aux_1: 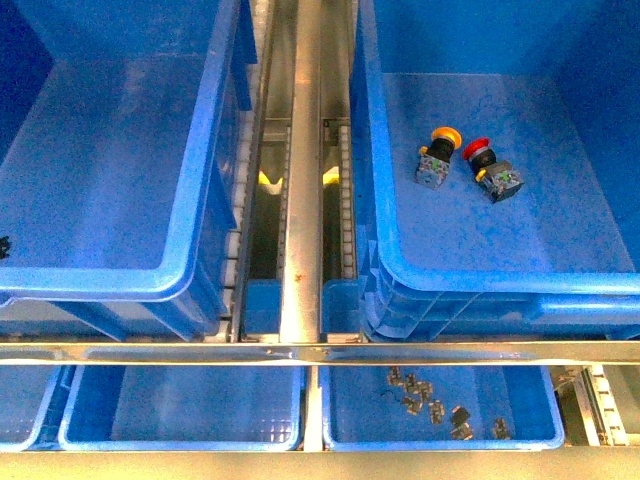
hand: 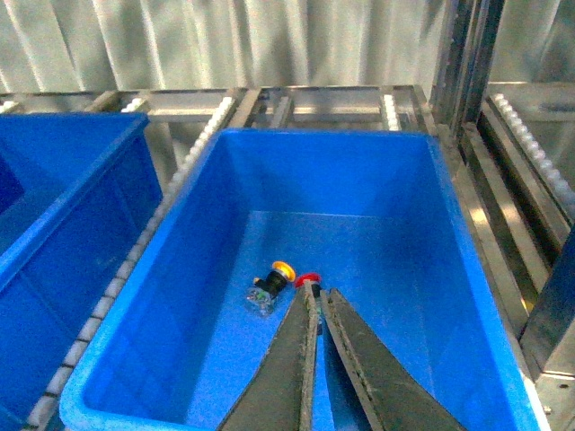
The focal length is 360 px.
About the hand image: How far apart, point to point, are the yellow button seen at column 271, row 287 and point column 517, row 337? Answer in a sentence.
The distance of the yellow button seen at column 271, row 287 from point column 517, row 337 is about 12.5 inches.
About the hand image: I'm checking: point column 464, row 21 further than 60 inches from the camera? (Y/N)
N
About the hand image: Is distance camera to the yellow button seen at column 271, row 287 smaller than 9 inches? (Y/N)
N
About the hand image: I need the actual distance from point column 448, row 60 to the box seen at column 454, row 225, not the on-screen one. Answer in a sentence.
The straight-line distance between point column 448, row 60 and the box seen at column 454, row 225 is 26.1 inches.
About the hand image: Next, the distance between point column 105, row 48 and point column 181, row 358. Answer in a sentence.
A string stretched from point column 105, row 48 to point column 181, row 358 would measure 42.4 inches.
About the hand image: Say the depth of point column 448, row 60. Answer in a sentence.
The z-distance from the camera to point column 448, row 60 is 34.3 inches.
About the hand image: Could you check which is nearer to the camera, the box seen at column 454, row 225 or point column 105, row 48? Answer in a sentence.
Out of the box seen at column 454, row 225 and point column 105, row 48, closest to the camera is the box seen at column 454, row 225.
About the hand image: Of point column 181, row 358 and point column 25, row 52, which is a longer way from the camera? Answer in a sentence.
Of point column 181, row 358 and point column 25, row 52, the more remote from the camera is point column 25, row 52.
